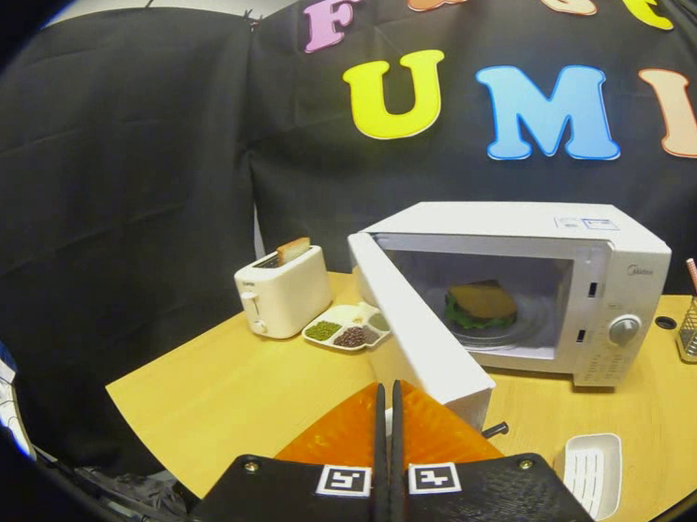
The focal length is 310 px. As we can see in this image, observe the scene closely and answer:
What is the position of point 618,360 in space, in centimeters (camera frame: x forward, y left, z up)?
(25.4, -33.5, -14.7)

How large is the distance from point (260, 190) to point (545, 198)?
3.167 ft

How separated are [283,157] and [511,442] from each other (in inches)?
42.87

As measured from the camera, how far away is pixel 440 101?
67.9cm

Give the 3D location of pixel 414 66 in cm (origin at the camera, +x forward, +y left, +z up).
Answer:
(67.7, -16.0, 62.3)

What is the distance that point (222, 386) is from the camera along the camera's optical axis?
1.528 feet

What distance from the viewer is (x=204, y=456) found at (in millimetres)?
294

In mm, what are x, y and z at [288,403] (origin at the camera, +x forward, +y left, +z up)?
(415, 99, -246)

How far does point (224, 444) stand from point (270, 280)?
1.161 feet

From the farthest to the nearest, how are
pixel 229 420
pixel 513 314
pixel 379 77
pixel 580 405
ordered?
pixel 379 77 > pixel 513 314 > pixel 229 420 > pixel 580 405

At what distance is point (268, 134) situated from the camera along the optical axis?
1018 mm

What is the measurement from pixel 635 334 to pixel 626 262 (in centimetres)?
11.0

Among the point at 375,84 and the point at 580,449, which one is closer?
the point at 580,449

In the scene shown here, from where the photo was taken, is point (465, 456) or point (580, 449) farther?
point (580, 449)

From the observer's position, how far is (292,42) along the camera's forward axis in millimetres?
852

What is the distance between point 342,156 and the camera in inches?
35.21

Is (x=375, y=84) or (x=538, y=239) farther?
(x=375, y=84)

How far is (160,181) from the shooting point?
821 mm

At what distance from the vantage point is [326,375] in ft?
1.579

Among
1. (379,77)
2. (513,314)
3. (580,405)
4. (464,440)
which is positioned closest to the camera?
(464,440)

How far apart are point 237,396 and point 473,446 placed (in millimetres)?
463

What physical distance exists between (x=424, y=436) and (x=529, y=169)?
0.740 m

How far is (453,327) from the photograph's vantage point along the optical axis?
0.470 m
